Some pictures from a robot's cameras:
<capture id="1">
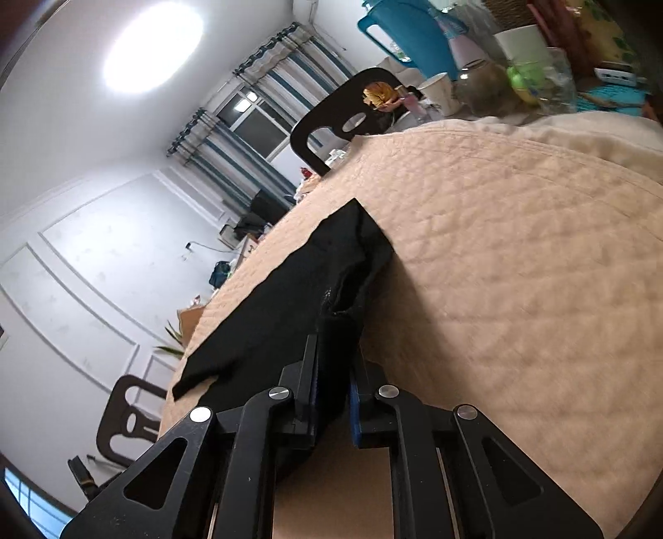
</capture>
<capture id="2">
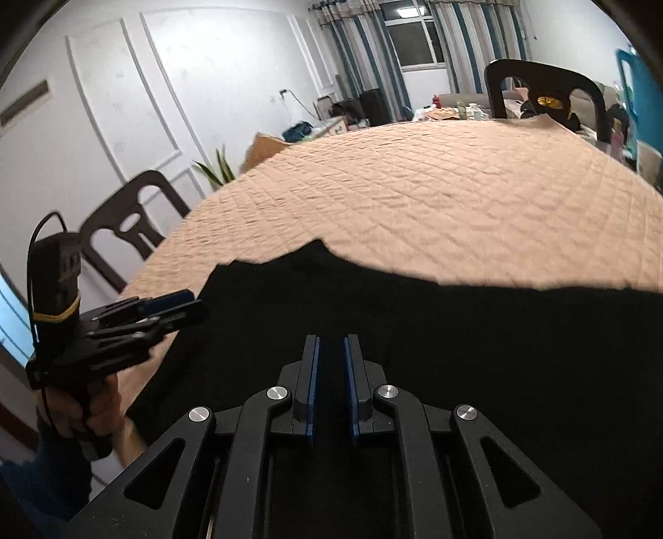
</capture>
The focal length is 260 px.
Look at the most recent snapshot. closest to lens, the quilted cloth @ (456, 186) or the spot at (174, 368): The spot at (174, 368)
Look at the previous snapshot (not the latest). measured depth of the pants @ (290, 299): 1 ft
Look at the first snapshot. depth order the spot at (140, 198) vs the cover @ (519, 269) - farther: The spot at (140, 198)
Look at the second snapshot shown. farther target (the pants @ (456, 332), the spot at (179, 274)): The spot at (179, 274)
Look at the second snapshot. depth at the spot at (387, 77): 10 ft
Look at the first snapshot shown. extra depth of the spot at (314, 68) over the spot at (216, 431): 10 ft
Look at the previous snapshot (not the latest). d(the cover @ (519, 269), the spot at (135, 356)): 7 ft
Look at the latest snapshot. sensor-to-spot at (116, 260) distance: 3 ft
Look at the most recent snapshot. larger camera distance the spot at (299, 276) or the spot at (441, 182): The spot at (441, 182)
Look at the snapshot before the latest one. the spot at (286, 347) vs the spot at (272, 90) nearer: The spot at (286, 347)
